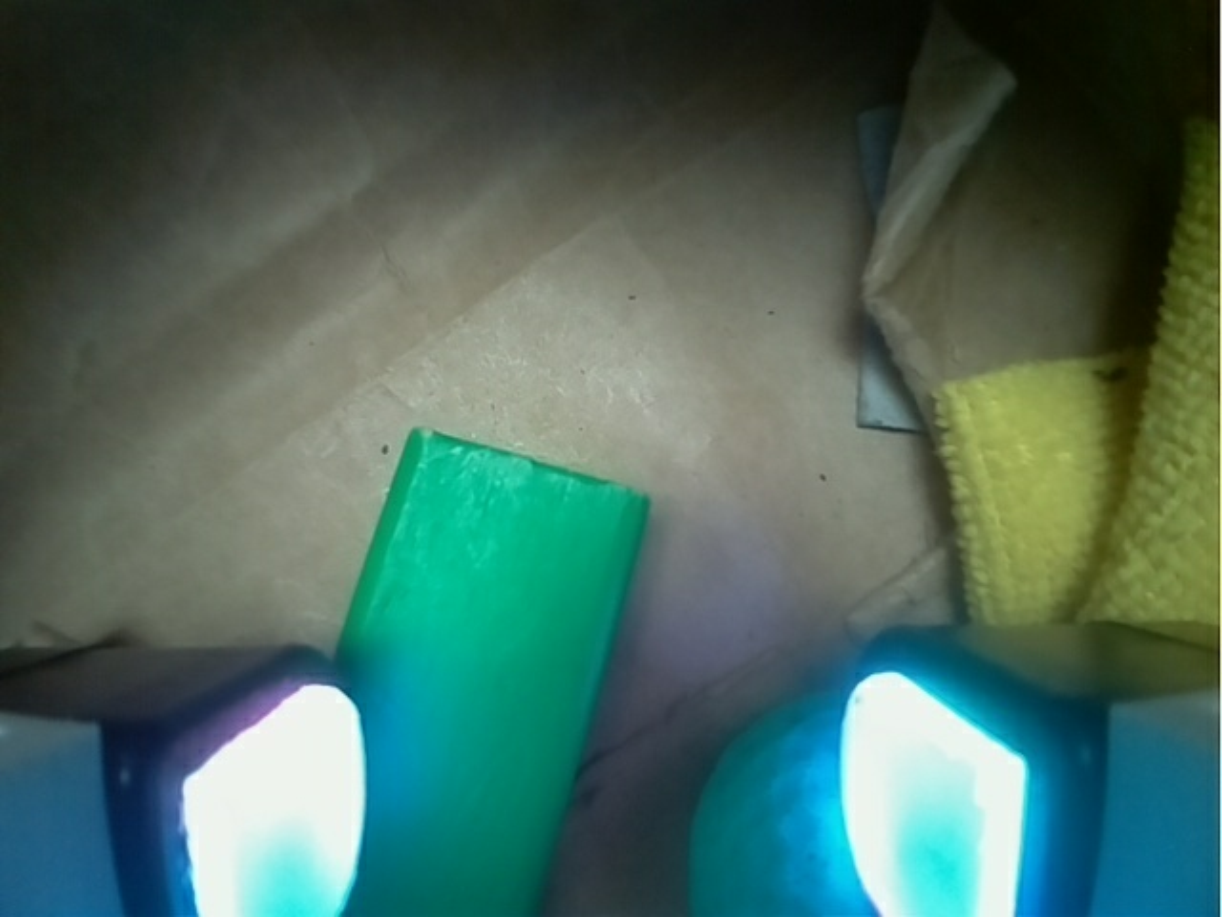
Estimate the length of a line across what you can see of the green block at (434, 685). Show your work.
True size ≈ 3.0 cm
Endpoints: (338, 658), (586, 729)
Size in pixels = √((586 - 338)² + (729 - 658)²) = 258 px
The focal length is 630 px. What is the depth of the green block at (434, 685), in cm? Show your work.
Depth = focal length × true size / size in pixels = 630 × 3.0 / 258 = 7.3 cm
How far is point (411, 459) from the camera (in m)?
0.07
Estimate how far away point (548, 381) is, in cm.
8.6
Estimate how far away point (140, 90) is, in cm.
7.7
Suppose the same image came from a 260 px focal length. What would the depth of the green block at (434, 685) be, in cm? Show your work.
Depth = focal length × true size / size in pixels = 260 × 3.0 / 258 = 3.0 cm
